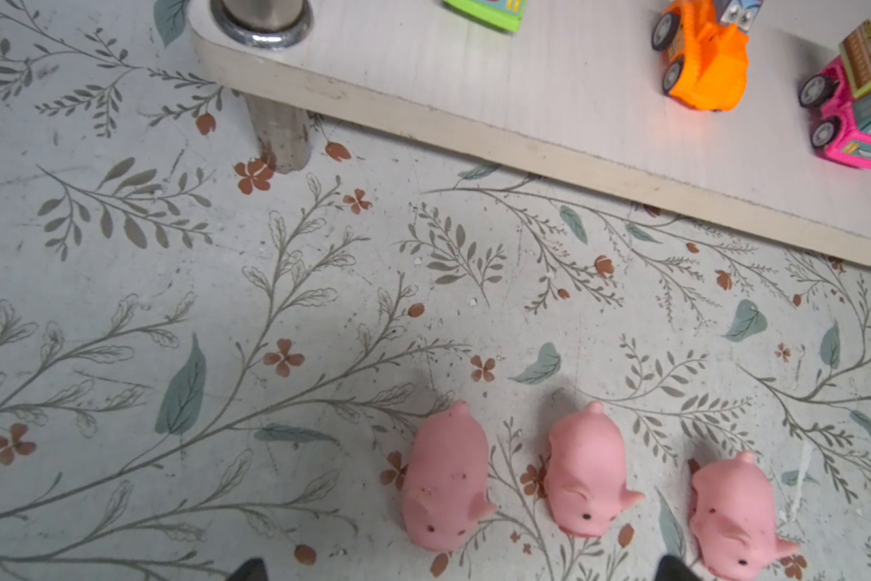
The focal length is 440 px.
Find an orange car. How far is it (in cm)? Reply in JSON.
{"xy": [702, 26], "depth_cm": 17.1}
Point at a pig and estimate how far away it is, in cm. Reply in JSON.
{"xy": [584, 482], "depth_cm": 16.9}
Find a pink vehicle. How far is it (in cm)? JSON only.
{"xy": [868, 94], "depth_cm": 18.3}
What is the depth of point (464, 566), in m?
0.171
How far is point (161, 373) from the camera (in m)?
0.163
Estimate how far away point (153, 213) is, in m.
0.179
